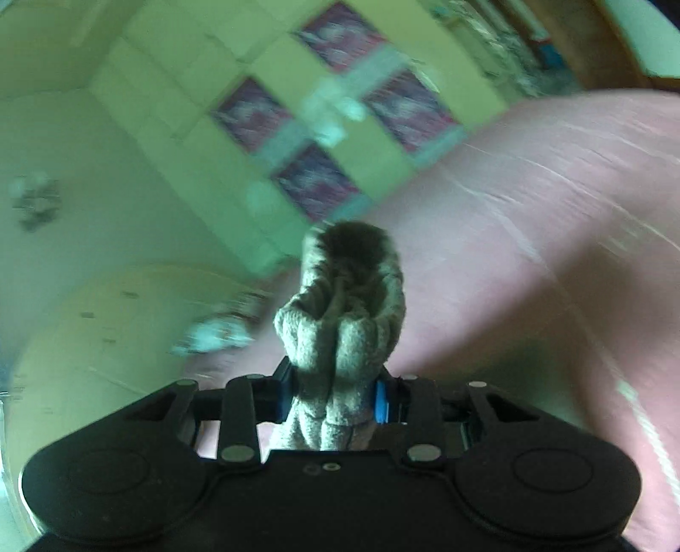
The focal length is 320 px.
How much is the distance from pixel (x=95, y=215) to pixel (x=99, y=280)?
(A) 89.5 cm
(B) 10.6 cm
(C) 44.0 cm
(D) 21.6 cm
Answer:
(C) 44.0 cm
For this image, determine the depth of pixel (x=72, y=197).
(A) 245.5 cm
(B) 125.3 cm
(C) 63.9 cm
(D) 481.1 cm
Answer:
(B) 125.3 cm
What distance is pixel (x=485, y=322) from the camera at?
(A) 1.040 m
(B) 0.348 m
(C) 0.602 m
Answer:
(B) 0.348 m
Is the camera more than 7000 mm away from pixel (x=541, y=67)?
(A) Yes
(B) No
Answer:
(B) No
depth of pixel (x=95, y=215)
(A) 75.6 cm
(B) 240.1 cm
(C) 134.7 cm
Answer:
(C) 134.7 cm
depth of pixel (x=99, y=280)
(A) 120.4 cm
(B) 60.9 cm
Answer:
(A) 120.4 cm
